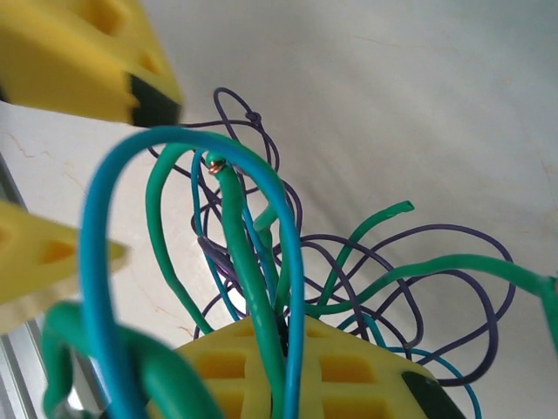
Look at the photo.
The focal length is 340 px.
In this picture, how far from the camera is pixel <314, 89>? No need to be exact.
Answer: 19 centimeters
Taking depth into account, what's the distance between pixel <150, 168> and pixel <513, 177>? No need to be exact.
Answer: 20 centimeters
Pixel <150, 168> — depth? No need to be exact.
Answer: 23 centimeters
